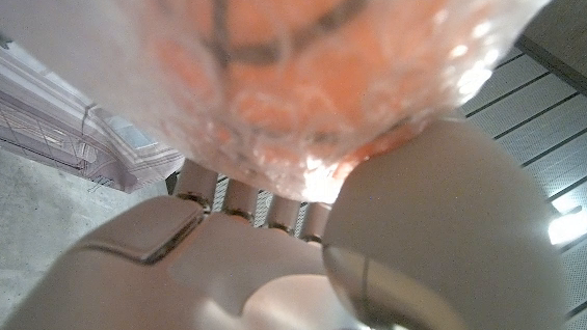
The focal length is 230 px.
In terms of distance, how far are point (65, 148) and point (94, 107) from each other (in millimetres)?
155

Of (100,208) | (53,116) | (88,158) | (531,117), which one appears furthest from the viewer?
(531,117)

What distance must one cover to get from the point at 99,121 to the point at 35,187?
332 mm

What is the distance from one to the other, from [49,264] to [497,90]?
2387mm

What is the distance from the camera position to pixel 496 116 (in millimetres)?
1537

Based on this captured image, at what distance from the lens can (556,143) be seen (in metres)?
1.422

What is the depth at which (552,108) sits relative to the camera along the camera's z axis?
1.524 metres

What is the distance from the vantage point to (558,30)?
155.0 centimetres

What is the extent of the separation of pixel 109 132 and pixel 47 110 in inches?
4.77

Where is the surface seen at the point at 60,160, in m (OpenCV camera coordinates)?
(-0.633, -0.011, 0.610)

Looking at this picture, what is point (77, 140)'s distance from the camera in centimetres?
59.7

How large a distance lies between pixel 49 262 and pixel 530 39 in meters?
2.780

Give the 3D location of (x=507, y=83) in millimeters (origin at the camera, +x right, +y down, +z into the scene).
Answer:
(1447, -508, 1632)

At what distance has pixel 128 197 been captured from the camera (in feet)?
3.482

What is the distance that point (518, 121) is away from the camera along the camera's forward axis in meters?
1.507

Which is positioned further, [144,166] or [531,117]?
[531,117]

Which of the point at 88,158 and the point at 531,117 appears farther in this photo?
the point at 531,117

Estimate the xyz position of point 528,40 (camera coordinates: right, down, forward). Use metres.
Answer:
(1.648, -0.804, 1.712)

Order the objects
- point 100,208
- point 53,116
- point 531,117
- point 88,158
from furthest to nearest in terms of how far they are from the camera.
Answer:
point 531,117 > point 100,208 > point 88,158 > point 53,116

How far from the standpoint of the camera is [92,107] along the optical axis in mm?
554

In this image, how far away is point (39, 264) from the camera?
1.934 feet

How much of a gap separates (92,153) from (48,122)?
0.131 metres
